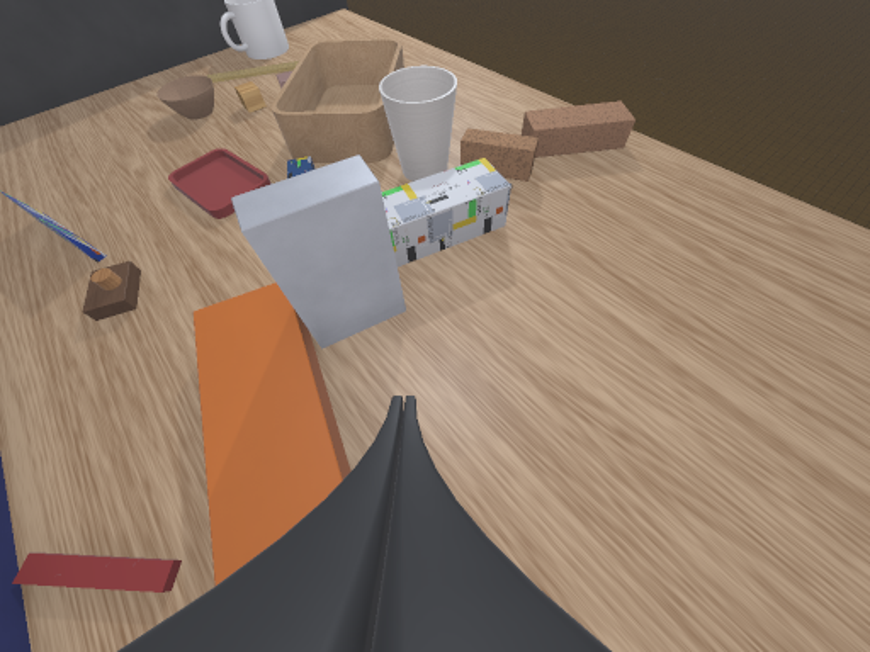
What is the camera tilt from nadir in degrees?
32 deg

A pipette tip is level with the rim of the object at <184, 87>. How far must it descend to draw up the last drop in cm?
3.6 centimeters

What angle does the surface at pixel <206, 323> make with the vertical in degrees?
90 deg

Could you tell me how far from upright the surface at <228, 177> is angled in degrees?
90 deg

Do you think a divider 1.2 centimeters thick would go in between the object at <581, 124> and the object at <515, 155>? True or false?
true

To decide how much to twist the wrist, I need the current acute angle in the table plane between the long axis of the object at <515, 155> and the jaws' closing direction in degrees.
19 deg

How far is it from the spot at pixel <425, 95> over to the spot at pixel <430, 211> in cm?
19.7 centimeters

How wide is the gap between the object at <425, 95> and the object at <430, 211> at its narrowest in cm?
5.5 centimeters

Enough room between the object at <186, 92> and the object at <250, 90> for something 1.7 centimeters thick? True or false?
true

